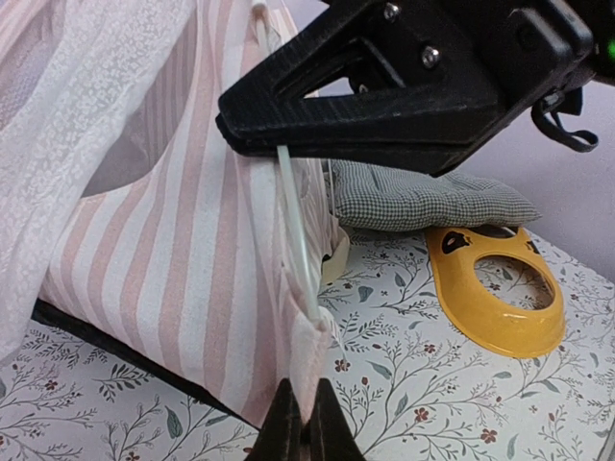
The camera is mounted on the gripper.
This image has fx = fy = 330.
lens-to-checked cushion at [423, 197] distance (millimetres) = 485
the spot at pixel [183, 398] camera depth (millimetres) = 265
the spot at pixel [51, 230] to the checked cushion at [423, 197] dist (millimetres) = 478
the spot at pixel [367, 344] camera depth (millimetres) = 340
front-most of the spot at pixel [566, 278], the spot at pixel [328, 79] = spot at pixel [328, 79]
distance from camera to the spot at pixel [51, 230] (millimetres) = 106
Euclidean the spot at pixel [230, 324]–the spot at pixel [566, 278] (millimetres) = 606
the spot at pixel [230, 324] range from camera (millimetres) = 95
